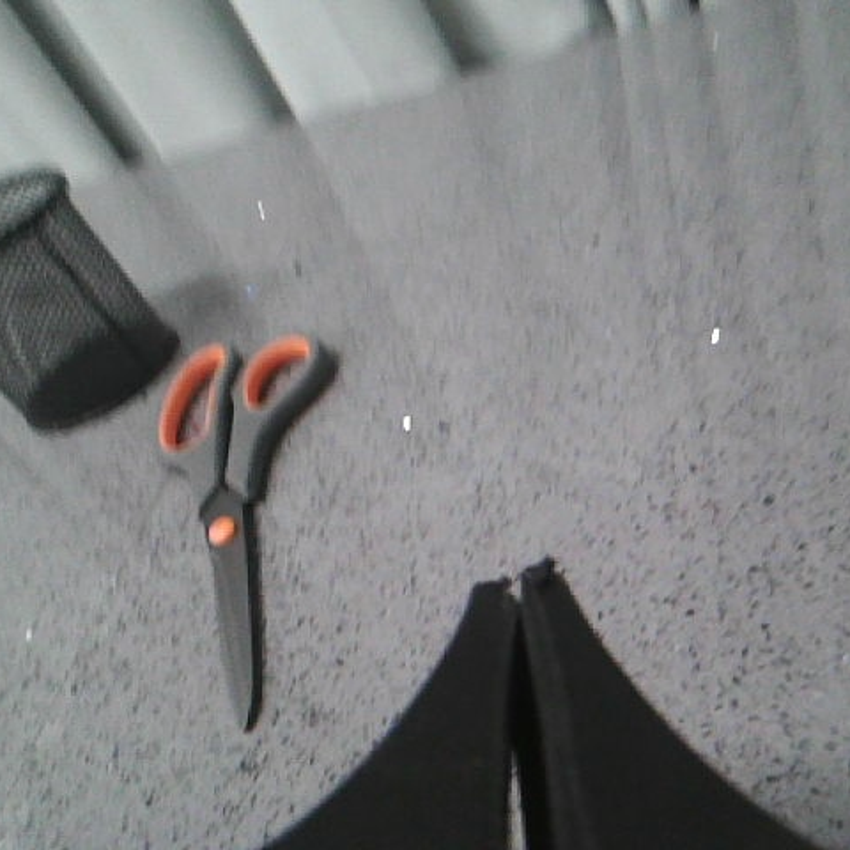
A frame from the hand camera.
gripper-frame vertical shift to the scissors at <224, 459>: Down by 7.0 centimetres
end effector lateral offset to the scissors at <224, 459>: Left by 11.6 centimetres
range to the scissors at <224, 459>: 34.5 centimetres
